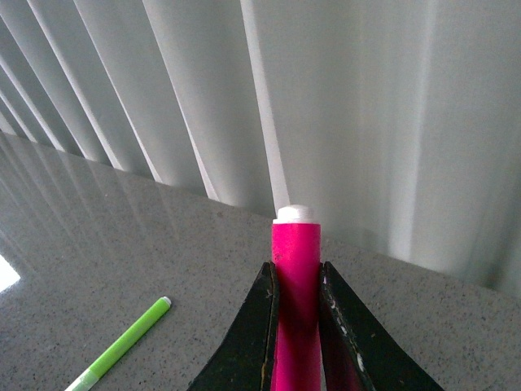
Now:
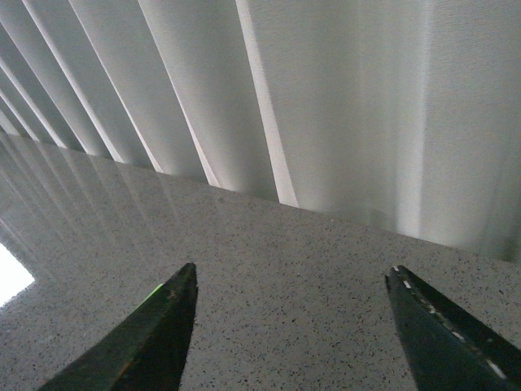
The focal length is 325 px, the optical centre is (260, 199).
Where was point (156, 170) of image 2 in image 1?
[156, 180]
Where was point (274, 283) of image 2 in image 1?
hidden
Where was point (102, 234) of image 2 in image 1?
[101, 243]
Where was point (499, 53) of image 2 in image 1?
[488, 103]
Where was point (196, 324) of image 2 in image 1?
[196, 338]
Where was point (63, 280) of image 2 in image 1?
[63, 289]
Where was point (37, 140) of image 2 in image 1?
[35, 141]
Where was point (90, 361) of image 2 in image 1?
on the gripper
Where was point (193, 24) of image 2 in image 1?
[202, 48]
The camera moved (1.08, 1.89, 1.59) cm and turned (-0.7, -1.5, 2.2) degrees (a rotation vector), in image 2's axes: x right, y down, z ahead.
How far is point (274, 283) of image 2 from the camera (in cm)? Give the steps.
Same point in image 1: hidden, so can't triangulate
Depth by eye ≈ 35.2 cm
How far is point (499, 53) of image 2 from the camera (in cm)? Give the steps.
Same point in image 1: (488, 103)
Lens distortion: small
Corrected for the turn = (488, 103) rotated by (0.7, 1.5, -2.2) degrees = (498, 88)
Shift in y = 88 - 53 = 35 px
Pixels from centre = 88 - 199 = -111 px
Depth = (focal length * move down - pixels from centre * move ahead) / shift = (325 * 1.89 - (-111) * 1.59) / 35 = (614.25 - (-176.49)) / 35 = 790.74 / 35 = 22.6 cm
